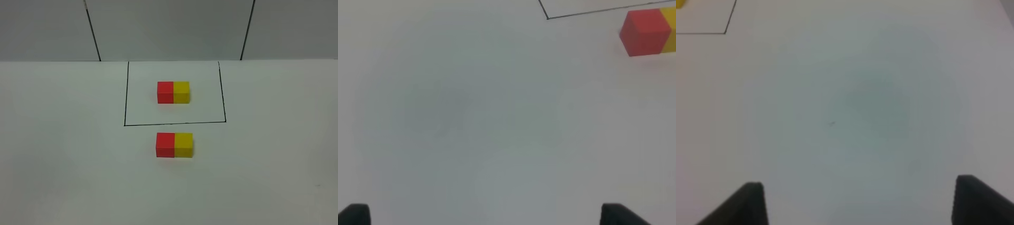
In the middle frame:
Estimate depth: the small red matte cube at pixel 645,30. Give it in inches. About 15.9 inches
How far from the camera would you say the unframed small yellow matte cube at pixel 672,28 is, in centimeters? About 39.9 centimeters
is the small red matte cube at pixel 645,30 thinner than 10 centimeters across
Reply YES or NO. YES
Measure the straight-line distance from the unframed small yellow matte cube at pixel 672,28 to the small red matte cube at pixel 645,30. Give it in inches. About 1.3 inches
